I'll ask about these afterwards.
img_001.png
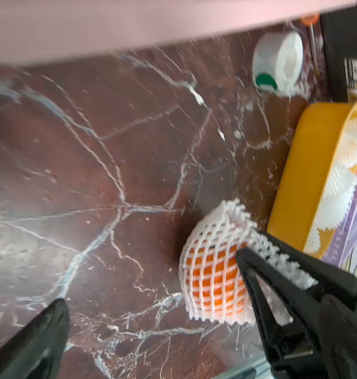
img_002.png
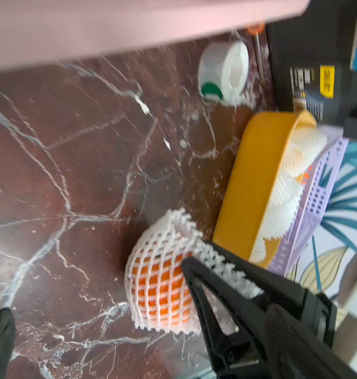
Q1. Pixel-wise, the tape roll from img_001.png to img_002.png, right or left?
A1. left

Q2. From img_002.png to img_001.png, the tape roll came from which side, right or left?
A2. left

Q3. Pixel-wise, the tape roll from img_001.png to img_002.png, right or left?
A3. left

